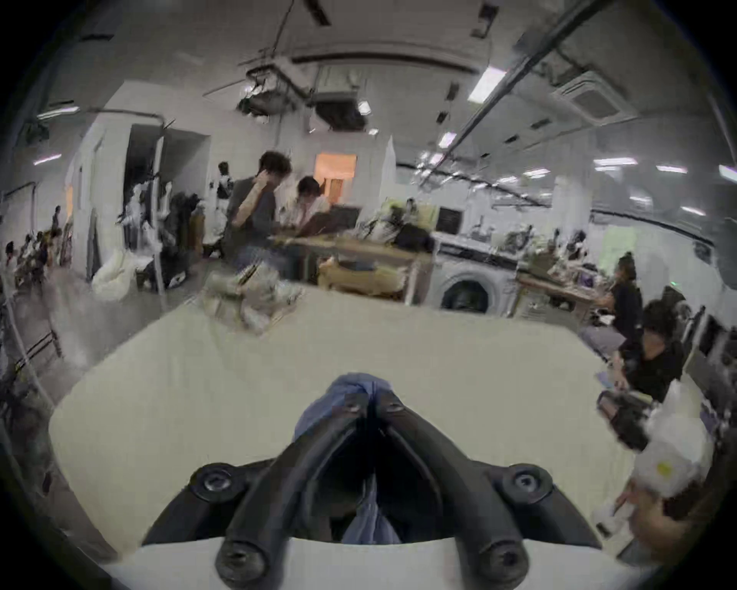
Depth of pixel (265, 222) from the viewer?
1.40m

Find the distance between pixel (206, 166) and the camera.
3.05m

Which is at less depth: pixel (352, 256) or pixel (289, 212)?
pixel (352, 256)

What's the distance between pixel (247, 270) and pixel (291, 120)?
5.96m

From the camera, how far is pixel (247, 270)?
0.69m

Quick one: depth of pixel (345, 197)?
5.69m

